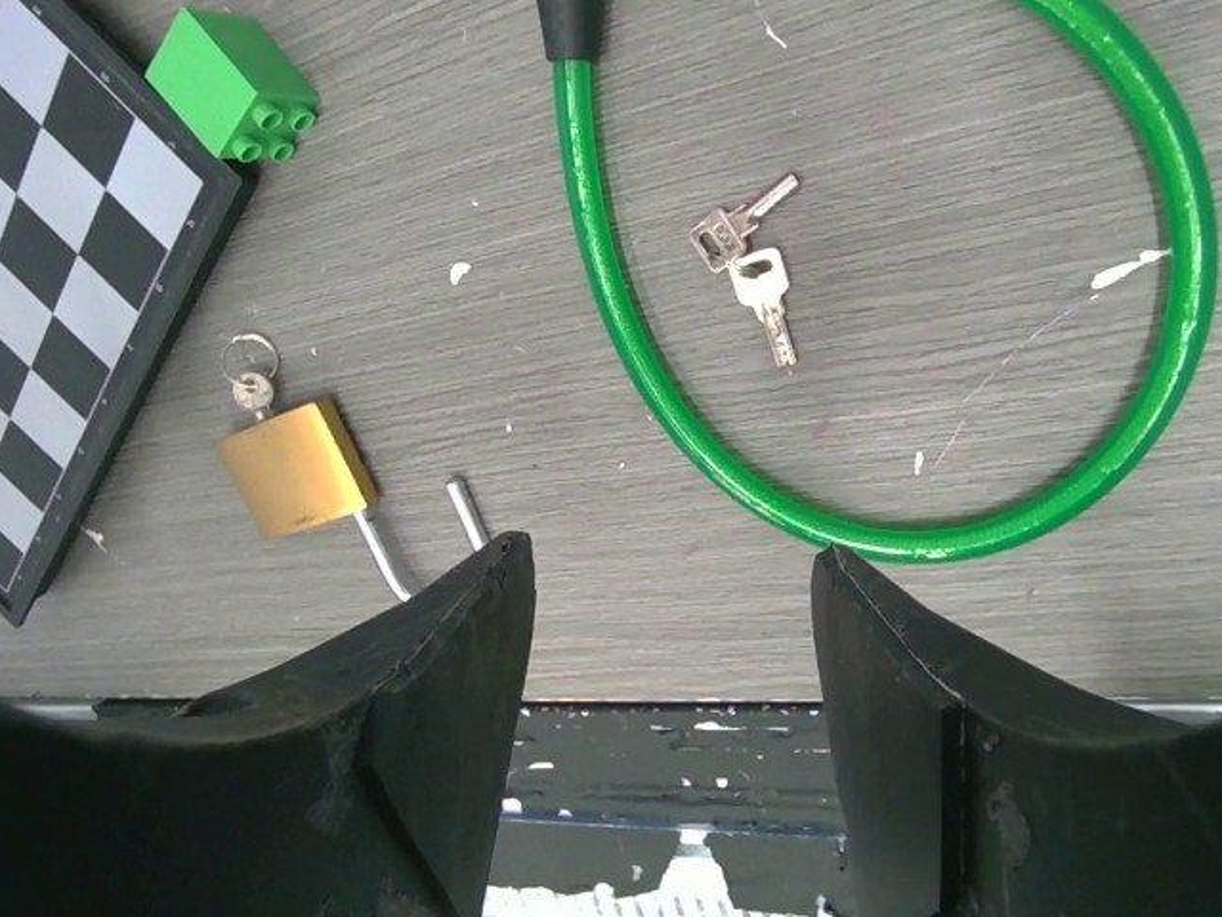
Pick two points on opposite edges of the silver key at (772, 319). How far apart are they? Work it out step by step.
True span ~ 4.0 cm
Opposite edges: (752, 253), (787, 367)
Apparent span = sqrt((787 - 752)**2 + (367 - 253)**2) = 119 px
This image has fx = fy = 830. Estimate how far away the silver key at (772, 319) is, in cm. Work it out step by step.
Distance from the camera = focal length * true span / apparent span = 830 * 4.0 / 119 = 27.9 cm
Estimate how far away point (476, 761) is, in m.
0.11
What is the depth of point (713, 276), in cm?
28.5
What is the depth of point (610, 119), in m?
0.28
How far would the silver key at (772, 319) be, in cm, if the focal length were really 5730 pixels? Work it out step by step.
Distance from the camera = focal length * true span / apparent span = 5730 * 4.0 / 119 = 192.6 cm
